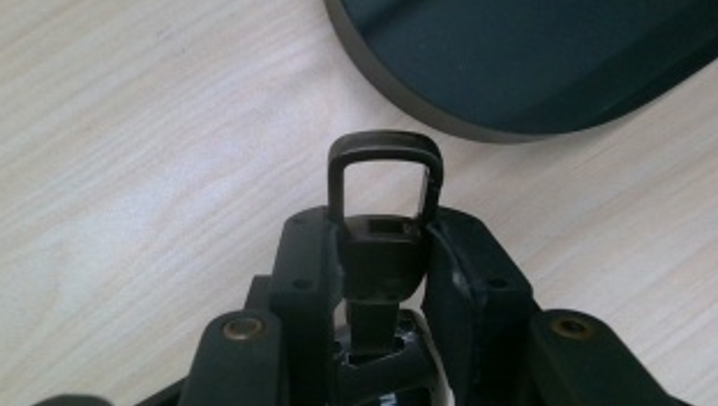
Question: what is distance of the point at [636, 84] to the camera
In cm, please. Digits only.
Answer: 21.2

Question: What distance is the point at [301, 204] from the camera at? In cm, please. Digits only.
Answer: 19.7

Question: Looking at this photo, what's the depth of the point at [28, 266]? In cm, please. Digits only.
Answer: 18.5

